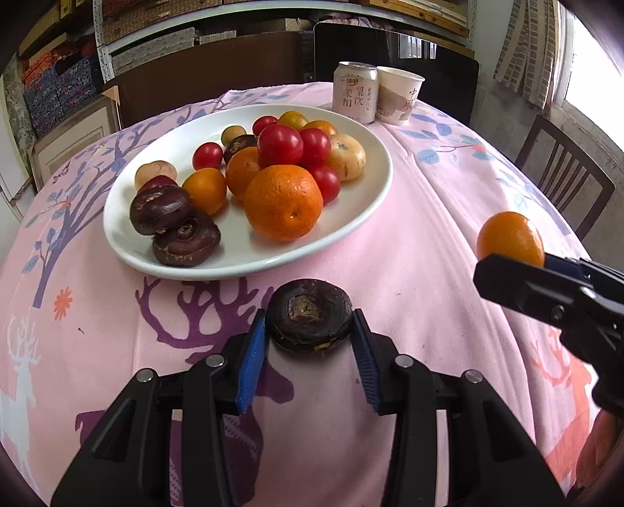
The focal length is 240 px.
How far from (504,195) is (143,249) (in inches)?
13.96

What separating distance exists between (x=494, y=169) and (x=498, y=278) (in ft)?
0.861

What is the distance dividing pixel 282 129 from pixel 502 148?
1.533 metres

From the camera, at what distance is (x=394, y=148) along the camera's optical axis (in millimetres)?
257

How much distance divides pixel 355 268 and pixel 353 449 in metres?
0.110

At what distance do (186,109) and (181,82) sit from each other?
652mm

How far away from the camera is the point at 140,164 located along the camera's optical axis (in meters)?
0.194

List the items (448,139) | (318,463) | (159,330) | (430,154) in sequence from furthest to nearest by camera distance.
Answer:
(448,139)
(430,154)
(159,330)
(318,463)

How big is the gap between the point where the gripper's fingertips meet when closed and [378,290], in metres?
0.048

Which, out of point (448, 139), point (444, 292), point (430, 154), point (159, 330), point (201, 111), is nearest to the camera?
point (159, 330)

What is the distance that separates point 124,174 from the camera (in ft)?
0.579

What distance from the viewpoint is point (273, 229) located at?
0.436 feet

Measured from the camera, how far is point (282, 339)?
10.7 centimetres

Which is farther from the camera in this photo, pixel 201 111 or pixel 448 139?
pixel 201 111

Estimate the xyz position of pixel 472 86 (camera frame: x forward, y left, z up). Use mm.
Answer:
(846, -913, 952)

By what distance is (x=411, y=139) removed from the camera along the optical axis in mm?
271

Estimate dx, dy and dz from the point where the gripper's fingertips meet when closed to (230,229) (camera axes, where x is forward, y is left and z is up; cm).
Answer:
(3.4, 5.6, 5.4)

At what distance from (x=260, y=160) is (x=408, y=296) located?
0.131m

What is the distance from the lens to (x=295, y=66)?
2.584 ft

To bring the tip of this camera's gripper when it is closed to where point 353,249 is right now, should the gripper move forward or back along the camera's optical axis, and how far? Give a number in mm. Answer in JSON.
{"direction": "forward", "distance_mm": 33}

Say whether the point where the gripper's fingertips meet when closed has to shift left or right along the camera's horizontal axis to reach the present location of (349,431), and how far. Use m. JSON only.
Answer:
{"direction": "right", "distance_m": 0.020}

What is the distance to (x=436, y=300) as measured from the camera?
0.460ft

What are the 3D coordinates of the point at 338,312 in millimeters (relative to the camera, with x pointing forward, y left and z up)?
(112, -14, -26)

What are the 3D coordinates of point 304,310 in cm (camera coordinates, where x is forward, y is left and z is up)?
(11.2, 0.2, -2.5)

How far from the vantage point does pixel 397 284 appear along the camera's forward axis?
14.8cm

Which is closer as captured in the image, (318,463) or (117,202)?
(318,463)
